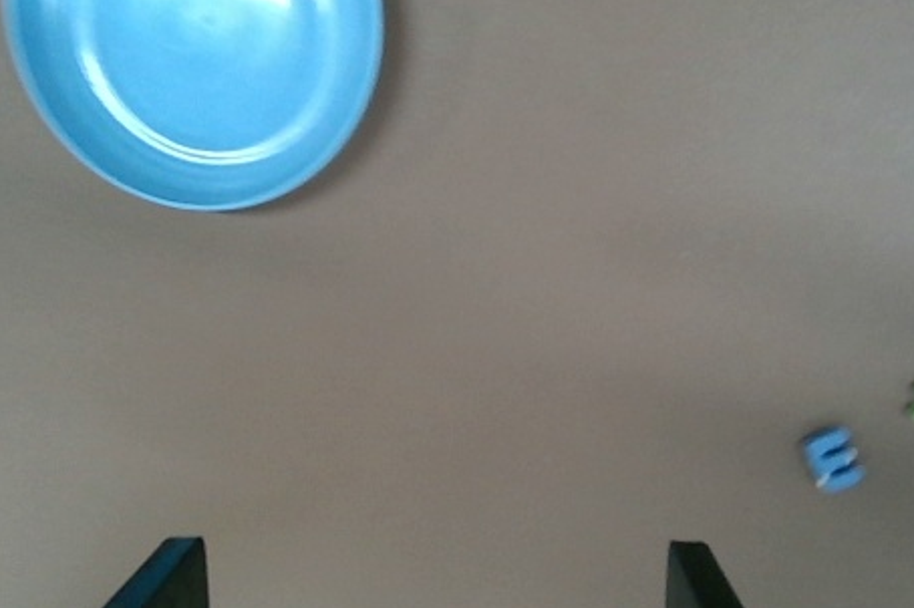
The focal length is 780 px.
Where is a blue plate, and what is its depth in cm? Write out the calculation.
Position in the image: (194, 29)
Endpoints: (5, 8), (381, 8)
Size in pixels = 381 - 5 = 376 px
Physical size ≈ 19.9 cm
Distance from the camera = focal length * physical size / size in pixels = 780 * 19.9 / 376 = 41.3 cm
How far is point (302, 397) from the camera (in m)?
0.48
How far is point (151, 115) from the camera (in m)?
0.43
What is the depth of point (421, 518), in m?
0.50
